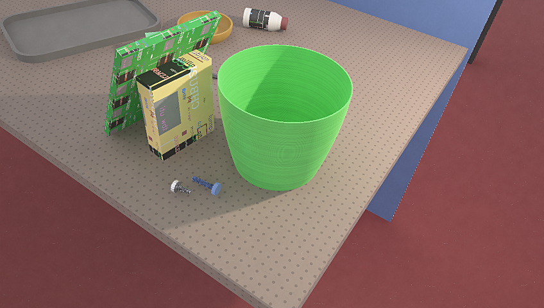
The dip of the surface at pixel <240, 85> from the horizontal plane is 83 deg.
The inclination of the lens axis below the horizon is 44 deg.
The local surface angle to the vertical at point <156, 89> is 0 deg.
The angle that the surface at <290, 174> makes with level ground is 79 deg.
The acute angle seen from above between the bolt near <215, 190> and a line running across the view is 27 deg.
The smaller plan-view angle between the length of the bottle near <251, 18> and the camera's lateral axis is 12 deg.
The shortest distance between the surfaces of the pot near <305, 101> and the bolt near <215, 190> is 38 mm.
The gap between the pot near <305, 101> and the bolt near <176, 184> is 78 mm.
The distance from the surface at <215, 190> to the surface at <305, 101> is 217 mm.
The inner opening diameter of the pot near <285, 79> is 186 mm.
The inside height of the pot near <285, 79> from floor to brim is 155 mm.
